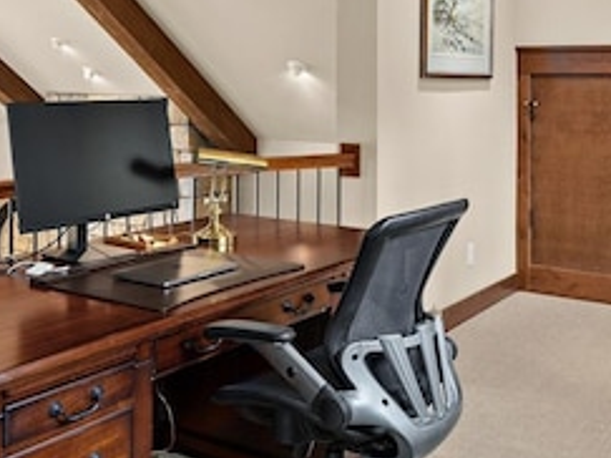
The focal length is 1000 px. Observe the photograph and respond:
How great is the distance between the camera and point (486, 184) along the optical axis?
5876 mm

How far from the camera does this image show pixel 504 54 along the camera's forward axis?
19.9 feet

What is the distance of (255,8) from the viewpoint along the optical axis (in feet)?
17.9

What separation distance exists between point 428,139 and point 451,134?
281mm

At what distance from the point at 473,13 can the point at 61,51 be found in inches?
116

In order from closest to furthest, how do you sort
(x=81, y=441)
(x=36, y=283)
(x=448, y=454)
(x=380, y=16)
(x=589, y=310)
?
(x=81, y=441) → (x=36, y=283) → (x=448, y=454) → (x=380, y=16) → (x=589, y=310)

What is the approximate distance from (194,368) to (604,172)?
342cm

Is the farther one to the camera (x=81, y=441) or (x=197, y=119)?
(x=197, y=119)

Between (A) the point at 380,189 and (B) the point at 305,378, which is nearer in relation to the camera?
(B) the point at 305,378

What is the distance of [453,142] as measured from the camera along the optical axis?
215 inches

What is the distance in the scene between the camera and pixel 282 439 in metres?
2.49

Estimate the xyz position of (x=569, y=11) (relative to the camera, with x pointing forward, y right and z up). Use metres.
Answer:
(5.99, 1.56, 1.29)

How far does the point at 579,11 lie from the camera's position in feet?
19.6

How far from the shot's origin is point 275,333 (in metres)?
2.33

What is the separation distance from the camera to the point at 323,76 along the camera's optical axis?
222 inches

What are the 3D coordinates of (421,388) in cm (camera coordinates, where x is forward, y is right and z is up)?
(245, 28, -39)

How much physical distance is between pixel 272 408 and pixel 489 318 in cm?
339

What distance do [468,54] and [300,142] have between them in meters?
1.36

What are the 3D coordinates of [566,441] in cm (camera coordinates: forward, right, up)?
(378, 97, -79)

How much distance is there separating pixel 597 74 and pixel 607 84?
0.28ft

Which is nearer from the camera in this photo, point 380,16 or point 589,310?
point 380,16

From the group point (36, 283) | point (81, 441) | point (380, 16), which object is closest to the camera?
point (81, 441)

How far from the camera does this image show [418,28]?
499cm
